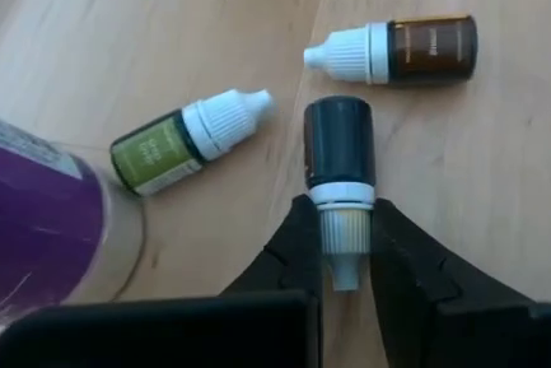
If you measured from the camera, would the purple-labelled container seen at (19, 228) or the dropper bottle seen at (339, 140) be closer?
The purple-labelled container
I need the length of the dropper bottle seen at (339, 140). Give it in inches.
Roughly 1.9 in
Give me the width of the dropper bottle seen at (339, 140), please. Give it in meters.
Roughly 0.016 m
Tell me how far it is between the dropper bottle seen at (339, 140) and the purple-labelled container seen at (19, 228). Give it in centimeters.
Roughly 7.0 cm
